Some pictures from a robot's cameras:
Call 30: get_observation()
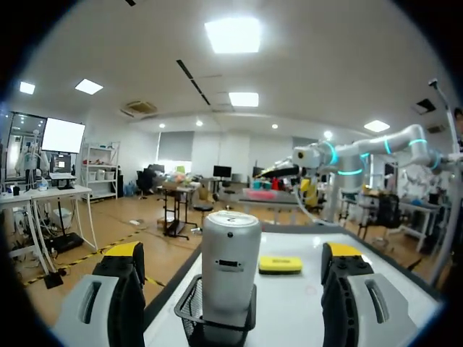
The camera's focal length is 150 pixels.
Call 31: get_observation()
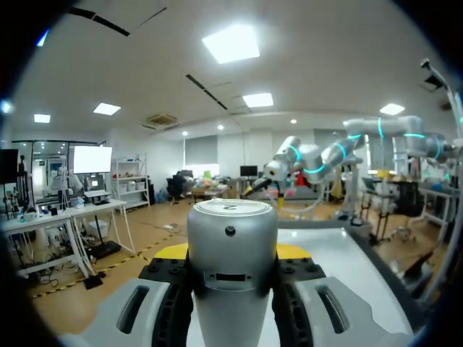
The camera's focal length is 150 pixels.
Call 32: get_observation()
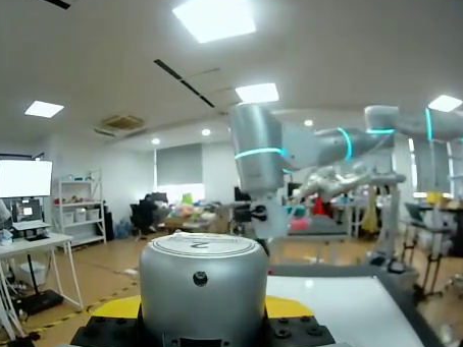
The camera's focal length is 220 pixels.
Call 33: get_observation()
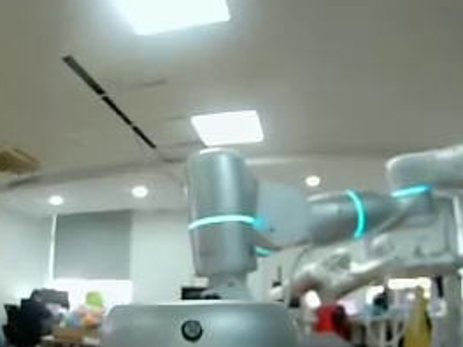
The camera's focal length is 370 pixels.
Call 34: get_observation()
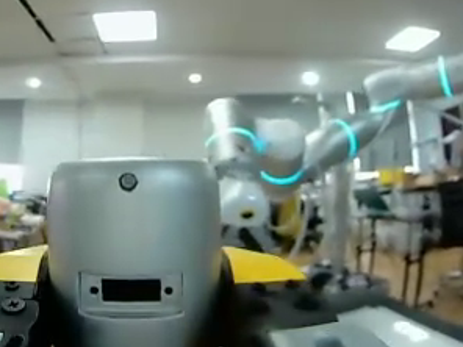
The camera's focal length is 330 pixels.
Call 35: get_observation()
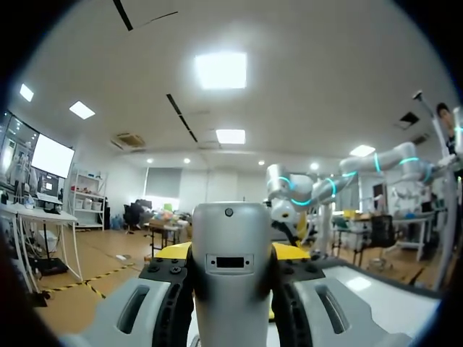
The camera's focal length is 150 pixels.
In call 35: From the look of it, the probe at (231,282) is 7 cm from the camera.
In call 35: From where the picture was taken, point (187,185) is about 524 cm away.
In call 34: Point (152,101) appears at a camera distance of 514 cm.
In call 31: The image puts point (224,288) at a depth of 7 cm.
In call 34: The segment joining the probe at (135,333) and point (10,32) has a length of 368 cm.
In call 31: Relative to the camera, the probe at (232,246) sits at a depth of 7 cm.
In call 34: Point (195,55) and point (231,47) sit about 46 cm from each other.
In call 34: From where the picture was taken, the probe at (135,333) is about 8 cm away.
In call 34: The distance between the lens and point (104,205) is 8 cm.
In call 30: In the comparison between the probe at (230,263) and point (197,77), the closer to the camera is the probe at (230,263).
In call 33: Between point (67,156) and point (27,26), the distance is 225 cm.
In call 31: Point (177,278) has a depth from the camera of 6 cm.
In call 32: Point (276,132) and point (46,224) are 210 cm apart.
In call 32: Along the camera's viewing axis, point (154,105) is 343 cm out.
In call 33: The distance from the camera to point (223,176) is 55 cm.
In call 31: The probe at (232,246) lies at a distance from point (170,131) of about 541 cm.
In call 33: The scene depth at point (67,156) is 405 cm.
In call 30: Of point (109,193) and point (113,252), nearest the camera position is point (113,252).
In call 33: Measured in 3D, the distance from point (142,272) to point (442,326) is 443 cm.
